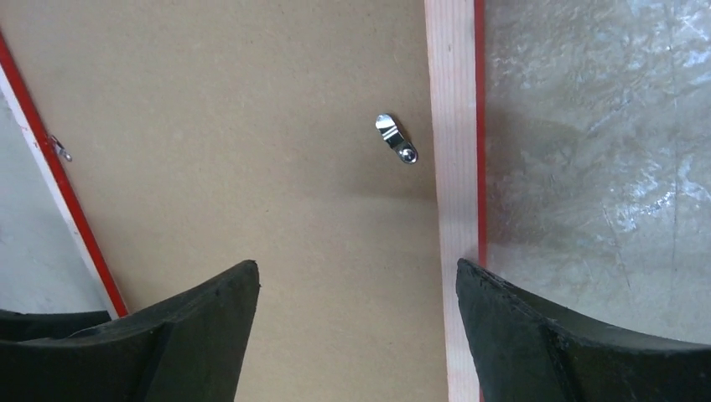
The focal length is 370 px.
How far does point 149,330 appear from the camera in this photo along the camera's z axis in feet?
0.243

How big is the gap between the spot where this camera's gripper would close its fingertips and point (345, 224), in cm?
4.1

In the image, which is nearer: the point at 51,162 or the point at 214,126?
the point at 214,126

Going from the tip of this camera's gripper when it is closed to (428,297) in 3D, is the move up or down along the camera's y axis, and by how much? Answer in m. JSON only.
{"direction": "down", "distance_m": 0.022}

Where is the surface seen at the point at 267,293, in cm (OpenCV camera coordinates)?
(-6.1, 5.6, 23.4)

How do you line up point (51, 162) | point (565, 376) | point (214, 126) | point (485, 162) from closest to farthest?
point (565, 376) < point (485, 162) < point (214, 126) < point (51, 162)

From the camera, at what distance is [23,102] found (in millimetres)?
264

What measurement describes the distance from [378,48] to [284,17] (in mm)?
49

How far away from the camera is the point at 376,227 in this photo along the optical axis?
0.605 ft

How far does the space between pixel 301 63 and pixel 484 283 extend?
0.125 meters

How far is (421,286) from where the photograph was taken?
0.188 m

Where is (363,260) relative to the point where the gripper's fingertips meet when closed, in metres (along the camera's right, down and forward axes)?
(0.003, 0.003, 0.044)

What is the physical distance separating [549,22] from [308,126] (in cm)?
10.9

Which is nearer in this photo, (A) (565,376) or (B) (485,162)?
(A) (565,376)

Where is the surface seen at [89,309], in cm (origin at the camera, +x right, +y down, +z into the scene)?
(-31.0, 11.8, 40.9)

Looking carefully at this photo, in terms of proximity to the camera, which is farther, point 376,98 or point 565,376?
point 376,98

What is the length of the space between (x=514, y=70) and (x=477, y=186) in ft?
0.147

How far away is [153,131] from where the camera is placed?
0.759 feet

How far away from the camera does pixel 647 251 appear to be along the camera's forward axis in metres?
0.137

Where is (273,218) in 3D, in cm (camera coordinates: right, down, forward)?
(-5.0, 0.7, 20.7)

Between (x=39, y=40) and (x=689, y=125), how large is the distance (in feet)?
1.146

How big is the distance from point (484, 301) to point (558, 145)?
0.220 ft

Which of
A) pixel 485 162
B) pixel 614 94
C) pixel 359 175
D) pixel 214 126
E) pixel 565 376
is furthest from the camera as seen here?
pixel 214 126

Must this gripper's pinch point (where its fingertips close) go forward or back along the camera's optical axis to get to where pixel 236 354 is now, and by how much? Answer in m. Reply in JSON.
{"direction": "back", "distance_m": 0.029}

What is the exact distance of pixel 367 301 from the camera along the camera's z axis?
202 millimetres

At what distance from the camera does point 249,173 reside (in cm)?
20.6

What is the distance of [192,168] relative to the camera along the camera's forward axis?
22.9 centimetres
